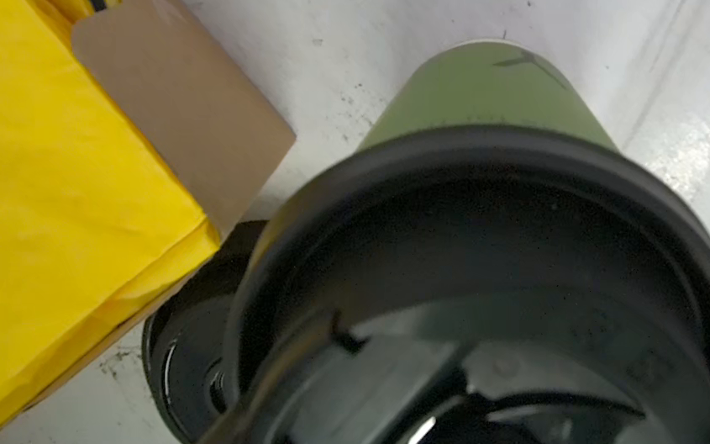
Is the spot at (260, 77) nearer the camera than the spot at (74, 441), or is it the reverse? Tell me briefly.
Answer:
Closer: the spot at (260, 77)
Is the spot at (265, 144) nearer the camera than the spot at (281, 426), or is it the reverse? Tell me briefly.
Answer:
Closer: the spot at (281, 426)
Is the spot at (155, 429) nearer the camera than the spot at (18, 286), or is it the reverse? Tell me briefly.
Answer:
Closer: the spot at (18, 286)
